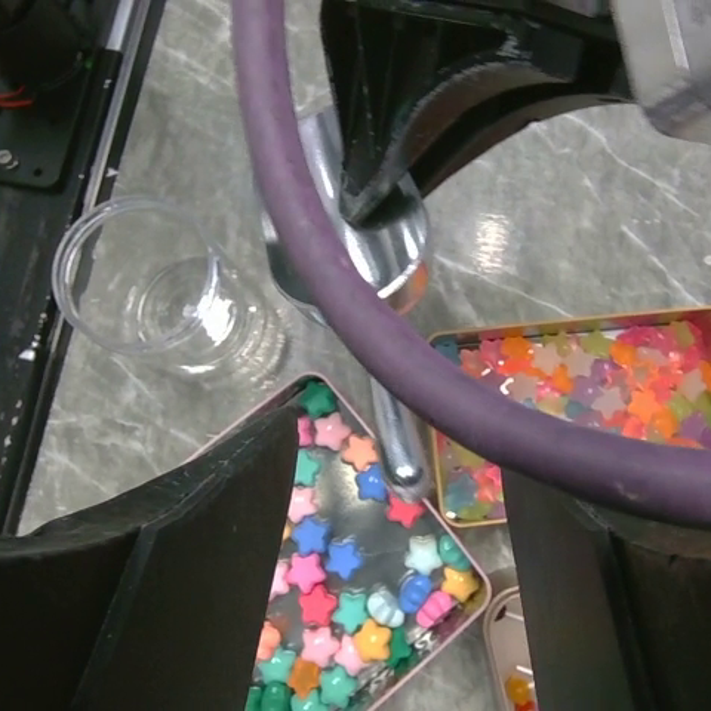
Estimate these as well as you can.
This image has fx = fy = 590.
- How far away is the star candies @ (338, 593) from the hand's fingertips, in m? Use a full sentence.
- The Euclidean distance from the gripper fingertips to the star candies @ (338, 593) is 0.25 metres.
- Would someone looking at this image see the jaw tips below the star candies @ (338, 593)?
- No.
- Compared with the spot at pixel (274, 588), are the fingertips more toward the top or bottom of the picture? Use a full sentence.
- The fingertips are nearer the top of the picture than the spot at pixel (274, 588).
